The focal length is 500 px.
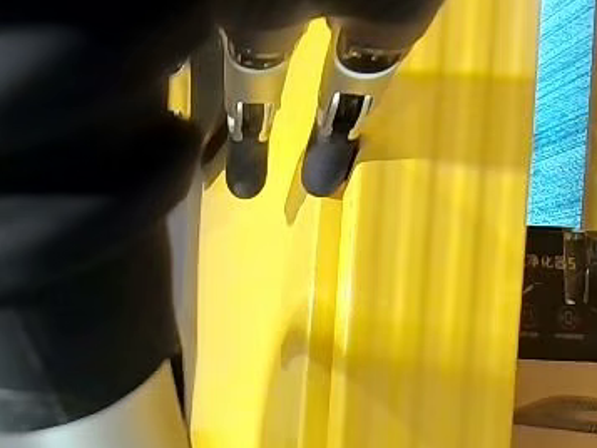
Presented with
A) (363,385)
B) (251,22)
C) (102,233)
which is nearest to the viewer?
(102,233)

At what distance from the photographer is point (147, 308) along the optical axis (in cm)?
7.1

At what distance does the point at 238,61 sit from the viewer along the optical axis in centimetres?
12.8

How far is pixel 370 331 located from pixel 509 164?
0.059m

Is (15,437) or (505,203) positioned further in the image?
(505,203)

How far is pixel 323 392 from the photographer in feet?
0.451

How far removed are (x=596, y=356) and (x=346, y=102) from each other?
1.512 ft

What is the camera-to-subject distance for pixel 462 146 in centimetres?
14.2

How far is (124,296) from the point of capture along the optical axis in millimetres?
66

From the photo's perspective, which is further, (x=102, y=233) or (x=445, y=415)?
(x=445, y=415)

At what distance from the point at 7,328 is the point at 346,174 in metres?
0.098

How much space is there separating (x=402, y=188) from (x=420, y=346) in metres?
0.042

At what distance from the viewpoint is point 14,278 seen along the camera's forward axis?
2.16 inches

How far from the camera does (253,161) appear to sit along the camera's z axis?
0.529ft

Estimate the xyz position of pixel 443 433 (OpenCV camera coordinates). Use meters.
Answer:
(0.038, 0.056, 0.137)

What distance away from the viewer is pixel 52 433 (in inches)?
2.88

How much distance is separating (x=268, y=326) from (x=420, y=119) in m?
0.101

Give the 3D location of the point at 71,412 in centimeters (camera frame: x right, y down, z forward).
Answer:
(-3.5, 2.9, 7.2)

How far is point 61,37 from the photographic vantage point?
0.048 m

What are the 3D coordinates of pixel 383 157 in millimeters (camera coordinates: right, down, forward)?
(21, -17, 137)

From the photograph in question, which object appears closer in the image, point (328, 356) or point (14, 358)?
point (14, 358)

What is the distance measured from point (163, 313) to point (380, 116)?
8.2cm

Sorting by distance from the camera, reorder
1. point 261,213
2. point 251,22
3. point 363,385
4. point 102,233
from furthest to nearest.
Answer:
point 261,213, point 363,385, point 251,22, point 102,233
